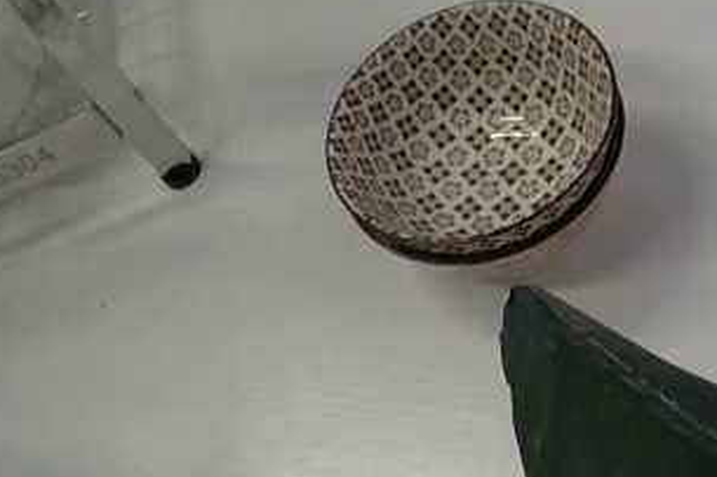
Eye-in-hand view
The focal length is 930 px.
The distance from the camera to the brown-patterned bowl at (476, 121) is 41.7 centimetres.
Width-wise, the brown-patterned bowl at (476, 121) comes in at 11.6 centimetres.
